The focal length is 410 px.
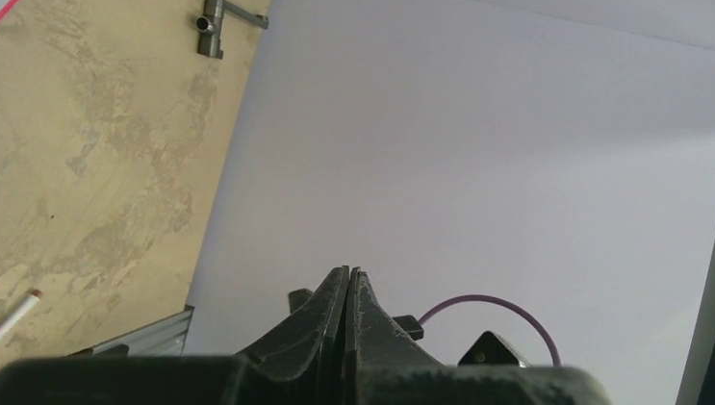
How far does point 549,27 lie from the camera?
0.79m

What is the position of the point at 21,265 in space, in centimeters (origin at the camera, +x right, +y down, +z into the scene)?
(-35.3, 6.6, 44.1)

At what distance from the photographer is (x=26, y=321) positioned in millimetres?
465

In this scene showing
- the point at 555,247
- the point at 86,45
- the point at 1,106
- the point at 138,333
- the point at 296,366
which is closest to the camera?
the point at 296,366

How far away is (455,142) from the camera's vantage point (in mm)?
797

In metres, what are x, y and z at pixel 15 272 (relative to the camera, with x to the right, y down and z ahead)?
(-0.355, 0.073, 0.436)

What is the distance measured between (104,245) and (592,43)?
89.3 centimetres

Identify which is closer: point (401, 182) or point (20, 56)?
point (20, 56)

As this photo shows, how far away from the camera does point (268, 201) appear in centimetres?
83.5

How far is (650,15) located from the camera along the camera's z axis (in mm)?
710

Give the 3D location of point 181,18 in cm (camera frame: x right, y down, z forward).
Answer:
(-24.5, -25.6, 58.4)

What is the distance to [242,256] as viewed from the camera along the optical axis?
0.83 meters

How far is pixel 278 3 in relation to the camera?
857mm

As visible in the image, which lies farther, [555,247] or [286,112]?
[286,112]

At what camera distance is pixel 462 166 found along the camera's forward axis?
793 millimetres

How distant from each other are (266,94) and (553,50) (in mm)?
573

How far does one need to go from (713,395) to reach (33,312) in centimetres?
265.0

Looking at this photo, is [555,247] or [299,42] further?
[299,42]

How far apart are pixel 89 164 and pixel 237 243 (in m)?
0.38

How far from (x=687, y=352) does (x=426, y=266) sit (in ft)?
1.63

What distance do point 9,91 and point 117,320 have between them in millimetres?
371

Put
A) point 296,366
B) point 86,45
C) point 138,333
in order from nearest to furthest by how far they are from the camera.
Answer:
point 296,366
point 86,45
point 138,333

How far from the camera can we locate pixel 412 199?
801 mm
